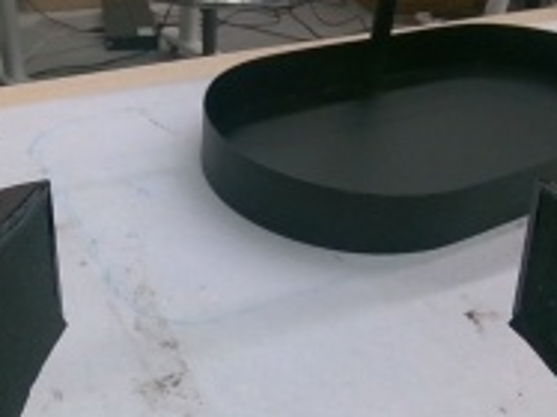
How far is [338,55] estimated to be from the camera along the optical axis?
1.305 feet

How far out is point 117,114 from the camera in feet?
1.205

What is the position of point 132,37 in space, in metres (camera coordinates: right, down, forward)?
(-0.488, -0.569, 2.125)

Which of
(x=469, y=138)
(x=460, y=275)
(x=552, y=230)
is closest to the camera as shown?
(x=552, y=230)

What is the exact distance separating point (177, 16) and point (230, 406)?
7.080 feet

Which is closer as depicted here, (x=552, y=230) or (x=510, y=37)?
(x=552, y=230)

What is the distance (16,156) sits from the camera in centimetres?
31.9

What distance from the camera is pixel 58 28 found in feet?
7.340

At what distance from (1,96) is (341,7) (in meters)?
2.511

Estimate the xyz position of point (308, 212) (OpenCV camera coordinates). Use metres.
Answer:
(0.012, 0.002, 0.271)

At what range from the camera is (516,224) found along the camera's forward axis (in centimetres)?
30.7

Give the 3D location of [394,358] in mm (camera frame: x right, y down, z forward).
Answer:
(40, 53, 230)

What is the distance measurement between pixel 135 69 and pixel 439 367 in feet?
0.947

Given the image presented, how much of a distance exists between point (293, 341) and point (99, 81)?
0.244 meters

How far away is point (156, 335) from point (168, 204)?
8.3cm

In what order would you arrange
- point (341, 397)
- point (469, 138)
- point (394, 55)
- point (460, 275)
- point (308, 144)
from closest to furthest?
point (341, 397), point (460, 275), point (308, 144), point (469, 138), point (394, 55)

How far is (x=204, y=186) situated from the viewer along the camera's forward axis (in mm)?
311

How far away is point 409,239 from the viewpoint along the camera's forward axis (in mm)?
277

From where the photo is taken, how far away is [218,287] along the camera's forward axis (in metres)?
0.252

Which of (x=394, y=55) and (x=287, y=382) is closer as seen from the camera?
(x=287, y=382)

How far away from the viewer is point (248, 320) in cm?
23.8

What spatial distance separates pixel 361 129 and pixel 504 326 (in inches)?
6.22

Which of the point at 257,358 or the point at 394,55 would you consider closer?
the point at 257,358
